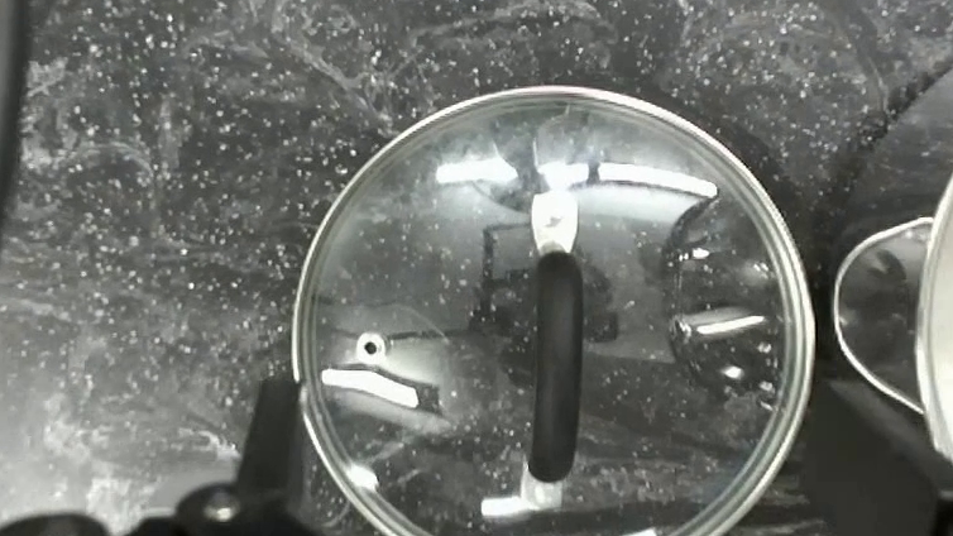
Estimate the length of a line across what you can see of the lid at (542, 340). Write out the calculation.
Physical span ≈ 17.2 cm
Edge pixels: (293, 340), (812, 340)
Span in the image = 812 − 293 = 519 px
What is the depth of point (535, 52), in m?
0.305
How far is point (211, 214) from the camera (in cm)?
32.4
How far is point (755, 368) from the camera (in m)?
0.308
